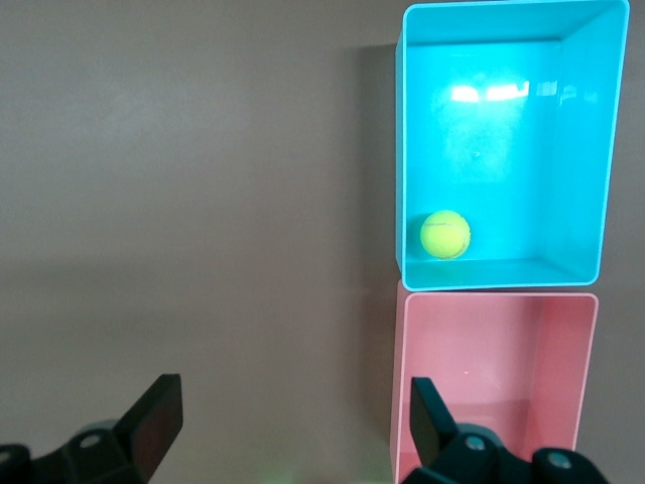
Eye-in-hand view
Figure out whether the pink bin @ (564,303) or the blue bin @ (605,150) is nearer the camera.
blue bin
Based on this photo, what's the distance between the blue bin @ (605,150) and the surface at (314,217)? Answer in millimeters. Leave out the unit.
362
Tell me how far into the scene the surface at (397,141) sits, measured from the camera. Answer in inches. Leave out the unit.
19.9
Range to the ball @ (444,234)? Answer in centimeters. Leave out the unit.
50.4
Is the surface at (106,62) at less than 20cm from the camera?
No
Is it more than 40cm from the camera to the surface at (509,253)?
Yes
